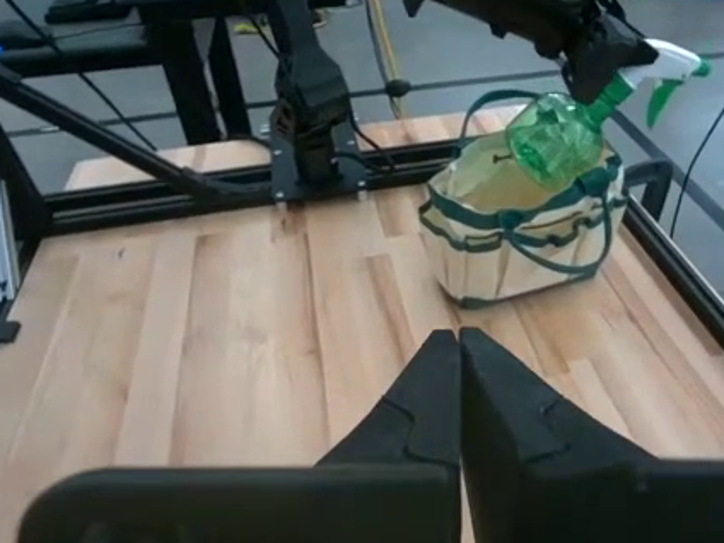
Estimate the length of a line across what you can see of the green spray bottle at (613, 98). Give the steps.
Actual size ≈ 16.9 cm
Endpoints: (520, 165), (684, 49)
Size in pixels = √((684 - 520)² + (165 - 49)²) = 201 px
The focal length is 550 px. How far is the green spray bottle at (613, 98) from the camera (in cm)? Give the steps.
Distance from the camera = focal length · actual size / size in pixels = 550 · 16.9 / 201 = 46.2 cm
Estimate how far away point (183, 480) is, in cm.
3.5
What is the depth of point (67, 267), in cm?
66.2
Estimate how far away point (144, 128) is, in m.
2.62
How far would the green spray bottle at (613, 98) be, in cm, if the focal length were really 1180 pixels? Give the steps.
Distance from the camera = focal length · actual size / size in pixels = 1180 · 16.9 / 201 = 99.2 cm
